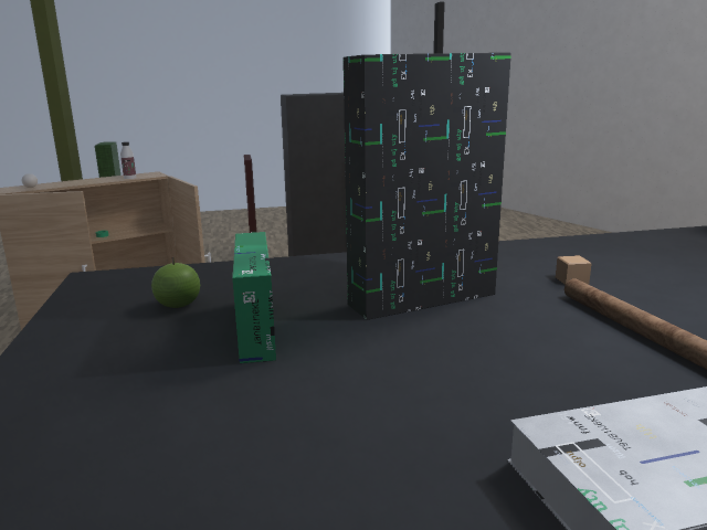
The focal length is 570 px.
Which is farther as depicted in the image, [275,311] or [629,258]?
[629,258]

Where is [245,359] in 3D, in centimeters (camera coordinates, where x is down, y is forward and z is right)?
(9.7, 58.3, -11.0)

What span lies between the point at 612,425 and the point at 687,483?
0.209 ft

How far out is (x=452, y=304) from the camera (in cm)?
73.2

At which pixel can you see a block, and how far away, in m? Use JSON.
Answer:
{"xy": [572, 268], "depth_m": 0.782}

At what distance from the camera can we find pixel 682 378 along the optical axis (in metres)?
0.552

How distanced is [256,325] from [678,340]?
1.374 ft

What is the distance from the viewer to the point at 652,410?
437 millimetres

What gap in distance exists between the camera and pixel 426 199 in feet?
2.216

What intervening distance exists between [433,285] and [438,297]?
19 millimetres

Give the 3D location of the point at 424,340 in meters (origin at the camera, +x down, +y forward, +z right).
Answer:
(0.083, 0.633, 0.078)

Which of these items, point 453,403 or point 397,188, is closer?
point 453,403

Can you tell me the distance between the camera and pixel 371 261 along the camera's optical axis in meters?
0.667

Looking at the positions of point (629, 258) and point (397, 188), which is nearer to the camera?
point (397, 188)

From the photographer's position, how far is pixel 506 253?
3.073 feet

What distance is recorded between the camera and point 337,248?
107.34 inches

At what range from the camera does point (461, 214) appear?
0.703 meters

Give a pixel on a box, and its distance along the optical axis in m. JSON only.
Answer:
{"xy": [423, 178], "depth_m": 0.666}

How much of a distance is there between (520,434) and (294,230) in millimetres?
2292
